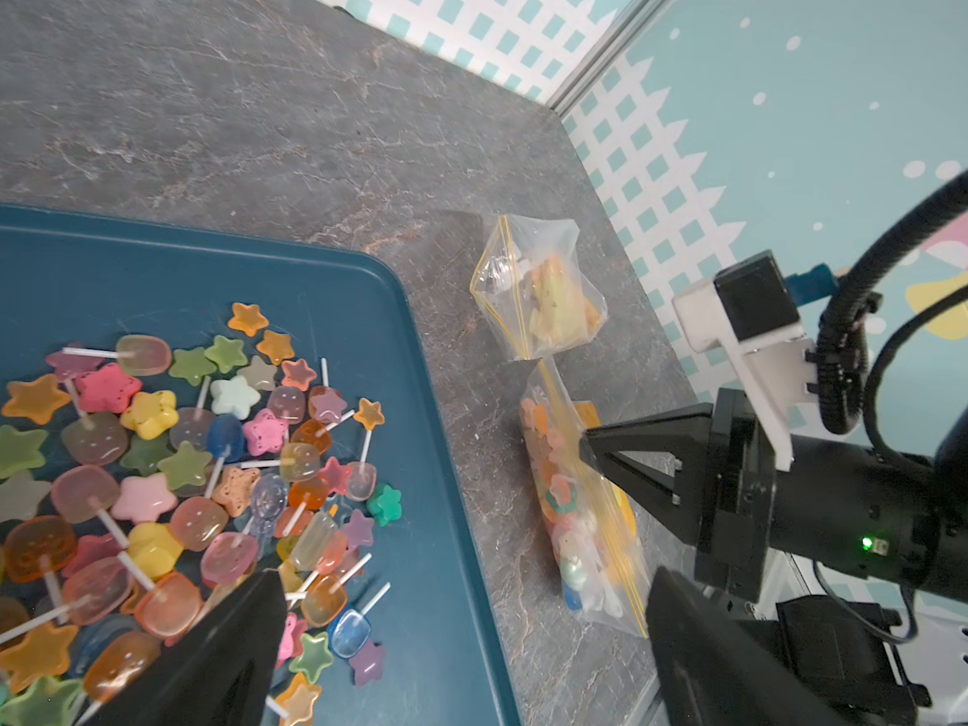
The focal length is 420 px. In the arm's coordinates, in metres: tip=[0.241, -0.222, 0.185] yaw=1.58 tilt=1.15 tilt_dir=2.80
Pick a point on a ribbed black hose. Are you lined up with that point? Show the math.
Ribbed black hose: at (838, 334)
Going straight down, the gripper lands at: (260, 618)
Gap right in the image ≈ 0.148 m
Gap up in the image ≈ 0.092 m
Image right, in the arm's axes = (cos(yaw), sin(yaw)) = (cos(1.58), sin(1.58)) = (-0.009, 1.000)
Image up, in the arm's axes = (-sin(yaw), cos(yaw)) = (-1.000, -0.009)
Move = gap right × image right + gap up × image up = 0.148 × (-0.009, 1.000) + 0.092 × (-1.000, -0.009) = (-0.093, 0.147) m
Goal = tip + move = (0.241, -0.222) + (-0.093, 0.147) = (0.148, -0.075) m
Length of the move = √((-0.093)² + 0.147²) = 0.174 m
Lined up (within 0.02 m)? 0.174 ≥ 0.02, so no
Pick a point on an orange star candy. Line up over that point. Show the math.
Orange star candy: at (36, 398)
Going straight down, the gripper lands at: (260, 618)
Gap right in the image ≈ -0.116 m
Gap up in the image ≈ 0.077 m
Image right, in the arm's axes = (cos(yaw), sin(yaw)) = (cos(1.58), sin(1.58)) = (-0.009, 1.000)
Image up, in the arm's axes = (-sin(yaw), cos(yaw)) = (-1.000, -0.009)
Move = gap right × image right + gap up × image up = -0.116 × (-0.009, 1.000) + 0.077 × (-1.000, -0.009) = (-0.076, -0.117) m
Goal = tip + move = (0.241, -0.222) + (-0.076, -0.117) = (0.165, -0.339) m
Length of the move = √((-0.076)² + (-0.117)²) = 0.140 m
Lined up before moving (within 0.02 m)? 0.140 ≥ 0.02, so no
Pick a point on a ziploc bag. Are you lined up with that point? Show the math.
Ziploc bag: at (594, 538)
Going straight down, the gripper lands at: (260, 618)
Gap right in the image ≈ 0.196 m
Gap up in the image ≈ 0.046 m
Image right, in the arm's axes = (cos(yaw), sin(yaw)) = (cos(1.58), sin(1.58)) = (-0.009, 1.000)
Image up, in the arm's axes = (-sin(yaw), cos(yaw)) = (-1.000, -0.009)
Move = gap right × image right + gap up × image up = 0.196 × (-0.009, 1.000) + 0.046 × (-1.000, -0.009) = (-0.048, 0.196) m
Goal = tip + move = (0.241, -0.222) + (-0.048, 0.196) = (0.193, -0.026) m
Length of the move = √((-0.048)² + 0.196²) = 0.202 m
Lined up (within 0.02 m)? 0.202 ≥ 0.02, so no
